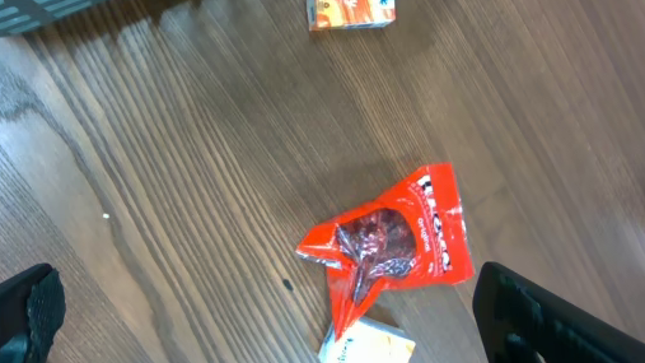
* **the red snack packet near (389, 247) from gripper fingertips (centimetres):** 27.3
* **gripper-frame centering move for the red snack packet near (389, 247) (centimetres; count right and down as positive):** 10.1, 15.9
